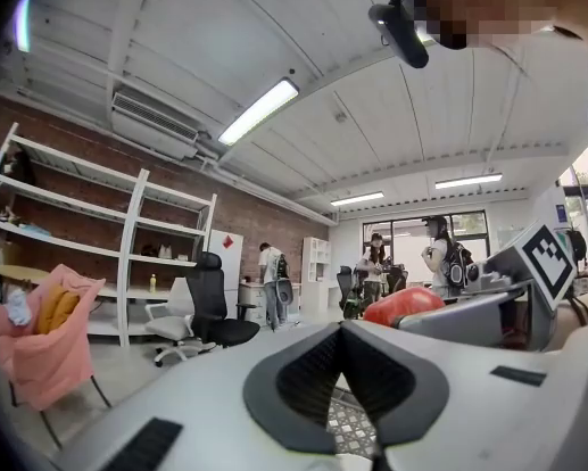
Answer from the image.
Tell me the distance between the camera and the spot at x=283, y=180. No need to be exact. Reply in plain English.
The depth of the spot at x=283, y=180 is 3.1 metres.
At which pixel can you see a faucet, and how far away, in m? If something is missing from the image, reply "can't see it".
can't see it
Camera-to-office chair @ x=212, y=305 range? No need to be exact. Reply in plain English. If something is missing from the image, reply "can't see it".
The office chair @ x=212, y=305 has a depth from the camera of 1.5 metres.
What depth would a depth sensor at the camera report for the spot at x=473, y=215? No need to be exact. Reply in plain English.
The distance from the camera to the spot at x=473, y=215 is 2.4 metres.
